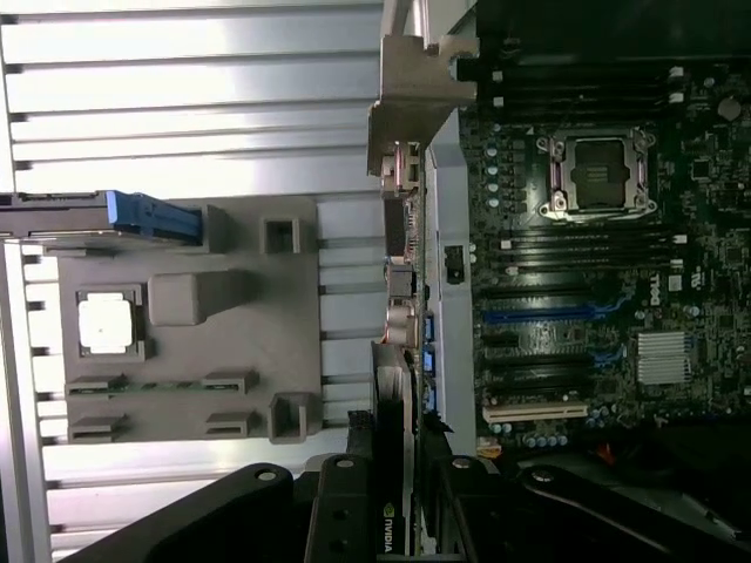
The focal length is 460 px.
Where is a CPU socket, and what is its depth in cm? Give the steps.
Position in the image: (599, 164)
Opposite edges: (549, 176), (646, 173)
Size in the image = sqrt((646 - 549)^2 + (176 - 173)^2) = 97 px
Actual size ≈ 8.4 cm
Depth = focal length * actual size / size in the image = 460 * 8.4 / 97 = 39.8 cm
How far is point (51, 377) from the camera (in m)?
0.402
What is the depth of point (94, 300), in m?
0.378
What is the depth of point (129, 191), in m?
0.396
